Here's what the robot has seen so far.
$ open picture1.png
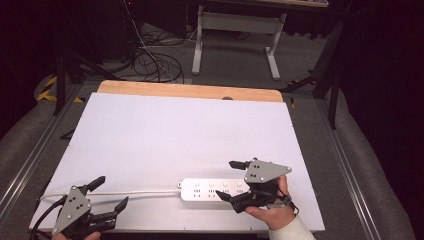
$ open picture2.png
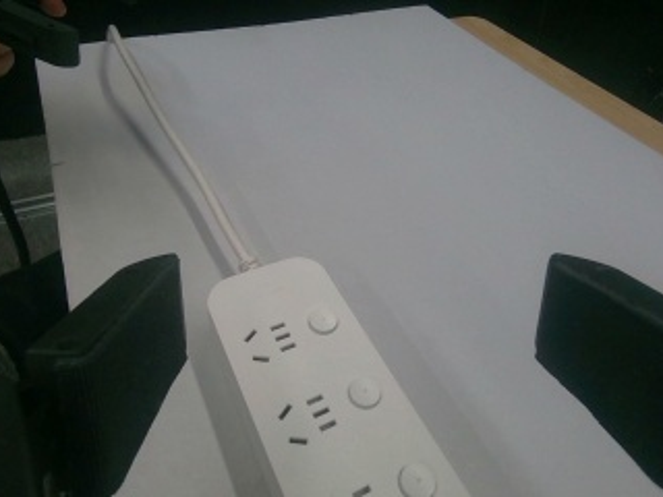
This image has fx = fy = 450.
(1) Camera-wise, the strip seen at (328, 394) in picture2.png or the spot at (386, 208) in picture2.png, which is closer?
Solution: the strip seen at (328, 394) in picture2.png
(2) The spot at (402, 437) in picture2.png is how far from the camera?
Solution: 0.196 metres
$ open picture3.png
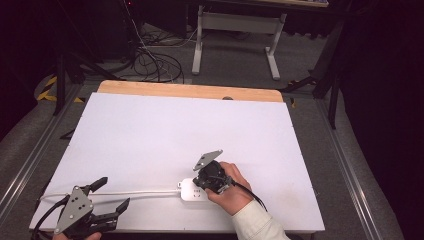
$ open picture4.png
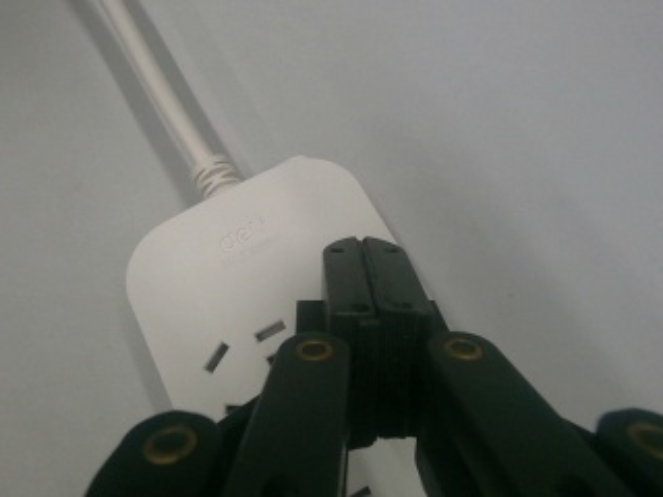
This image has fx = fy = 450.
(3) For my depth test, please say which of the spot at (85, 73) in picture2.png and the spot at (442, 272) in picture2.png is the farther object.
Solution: the spot at (85, 73) in picture2.png
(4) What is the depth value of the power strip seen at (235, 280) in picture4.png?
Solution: 0.113 metres
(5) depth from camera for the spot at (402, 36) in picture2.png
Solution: 0.569 metres
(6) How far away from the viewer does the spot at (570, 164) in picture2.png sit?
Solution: 0.409 metres
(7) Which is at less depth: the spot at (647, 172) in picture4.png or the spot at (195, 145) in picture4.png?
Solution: the spot at (195, 145) in picture4.png
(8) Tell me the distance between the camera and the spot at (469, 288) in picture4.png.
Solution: 0.147 metres
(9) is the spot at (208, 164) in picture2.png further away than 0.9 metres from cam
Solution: no
